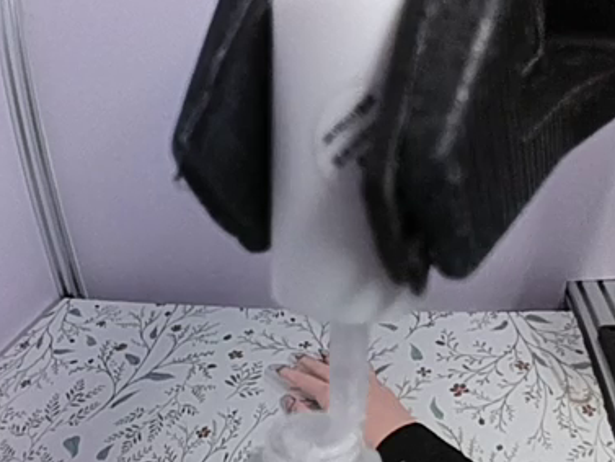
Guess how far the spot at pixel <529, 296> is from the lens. 0.699 meters
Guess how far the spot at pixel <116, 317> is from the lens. 0.717 meters
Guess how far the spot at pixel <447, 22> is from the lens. 0.041 meters
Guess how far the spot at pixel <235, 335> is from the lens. 0.651 meters
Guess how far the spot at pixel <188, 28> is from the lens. 0.641 meters
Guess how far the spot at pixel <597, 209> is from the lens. 0.635 meters
